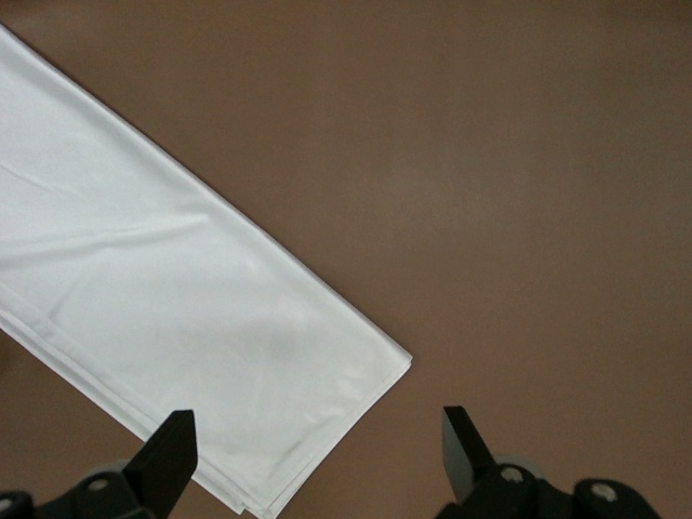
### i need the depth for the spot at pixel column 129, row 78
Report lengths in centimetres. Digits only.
51.1

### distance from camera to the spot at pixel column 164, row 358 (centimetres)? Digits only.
53.6

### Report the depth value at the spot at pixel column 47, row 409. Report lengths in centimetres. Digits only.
54.0

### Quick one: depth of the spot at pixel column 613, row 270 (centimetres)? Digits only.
51.4

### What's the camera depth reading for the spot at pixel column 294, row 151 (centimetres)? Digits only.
51.5

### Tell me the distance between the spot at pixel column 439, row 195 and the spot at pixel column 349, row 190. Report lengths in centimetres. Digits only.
11.0

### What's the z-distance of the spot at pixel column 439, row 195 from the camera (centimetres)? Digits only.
51.3

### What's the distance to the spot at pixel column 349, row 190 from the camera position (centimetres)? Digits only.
51.9

